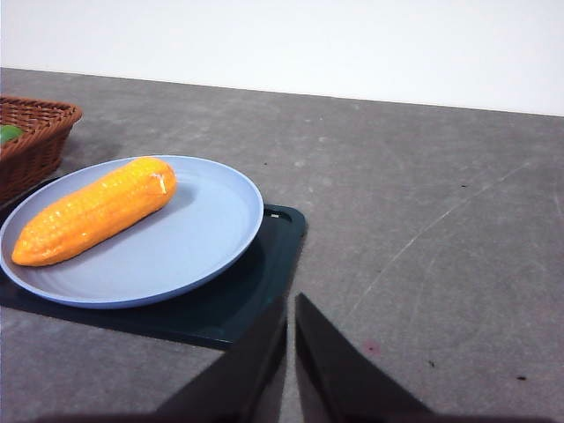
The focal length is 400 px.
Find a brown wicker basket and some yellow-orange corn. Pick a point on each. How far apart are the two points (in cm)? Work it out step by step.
Brown wicker basket: pixel (30, 156), depth: about 37.7 cm
Yellow-orange corn: pixel (104, 207), depth: about 30.5 cm
Difference across the image: about 11.4 cm
Depth difference = 37.7 - 30.5 = 7.2 cm
Straight-line distance = sqrt(difference across the image^2 + depth difference^2) = sqrt(11.4^2 + 7.2^2) = 13.5 cm
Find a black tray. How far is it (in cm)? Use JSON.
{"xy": [210, 316], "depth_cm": 26.2}
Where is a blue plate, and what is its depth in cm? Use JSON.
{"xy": [189, 241], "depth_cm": 32.5}
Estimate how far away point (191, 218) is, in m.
0.35
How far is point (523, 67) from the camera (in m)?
0.61
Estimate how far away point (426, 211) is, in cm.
39.1
